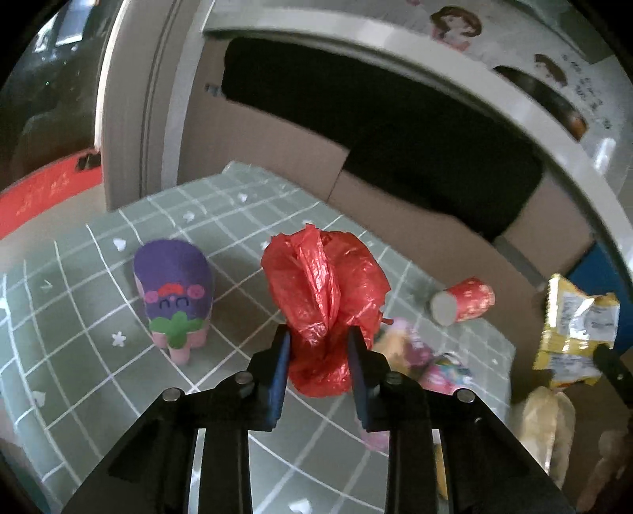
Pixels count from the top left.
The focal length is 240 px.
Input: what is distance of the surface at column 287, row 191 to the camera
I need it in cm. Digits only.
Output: 40.9
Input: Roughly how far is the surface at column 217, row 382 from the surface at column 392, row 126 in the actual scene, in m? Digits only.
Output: 0.390
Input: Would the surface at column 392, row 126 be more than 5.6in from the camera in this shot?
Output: yes
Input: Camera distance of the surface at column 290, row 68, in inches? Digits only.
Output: 13.2
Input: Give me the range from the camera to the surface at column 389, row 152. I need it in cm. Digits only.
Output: 33.8
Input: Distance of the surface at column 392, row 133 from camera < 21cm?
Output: no
